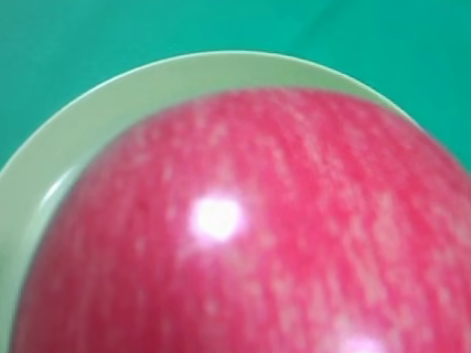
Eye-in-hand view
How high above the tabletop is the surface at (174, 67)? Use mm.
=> 20
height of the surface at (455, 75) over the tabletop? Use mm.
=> 0
